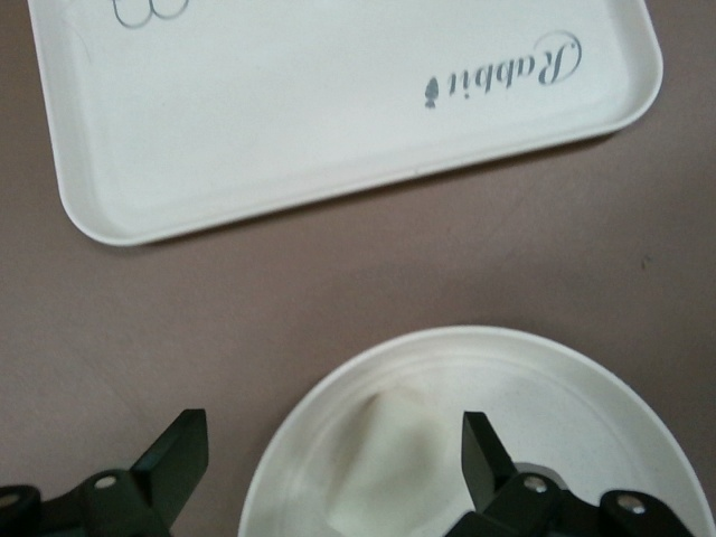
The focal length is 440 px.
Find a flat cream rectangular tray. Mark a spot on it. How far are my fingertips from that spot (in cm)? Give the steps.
Where the fingertips would meet: at (334, 437), depth ~ 16.4 cm
Flat cream rectangular tray: at (335, 124), depth ~ 22.1 cm
Forward = object depth - fingertip depth = 22.1 - 16.4 = 5.7 cm
Right of the fingertips ~ -0.3 cm
Down from the fingertips ~ -13.8 cm
Total distance = sqrt(forward**2 + right**2 + down**2) = sqrt(5.7**2 + (-0.3)**2 + (-13.8)**2) = 14.9 cm
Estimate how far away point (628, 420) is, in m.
0.18
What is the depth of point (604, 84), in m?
0.22
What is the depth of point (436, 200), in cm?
21.8
